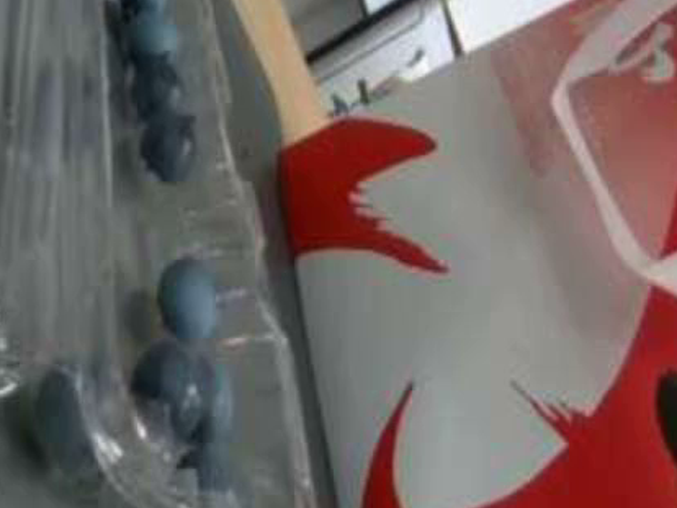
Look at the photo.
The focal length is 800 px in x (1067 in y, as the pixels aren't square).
how far away is pixel (563,92) from the camera in this shot
Answer in m. Return JSON.
=> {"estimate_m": 0.371}
Give me the depth of pixel (507,185). Answer in m. Return JSON.
=> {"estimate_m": 0.423}
What's the difference between how far pixel (484,15) is and how far pixel (278,151) is from the camera? Answer in m. Return JSON.
=> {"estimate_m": 2.784}
How far does pixel (102,85) lie from the point of view of this shot? Answer in m. Return JSON.
=> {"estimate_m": 0.215}
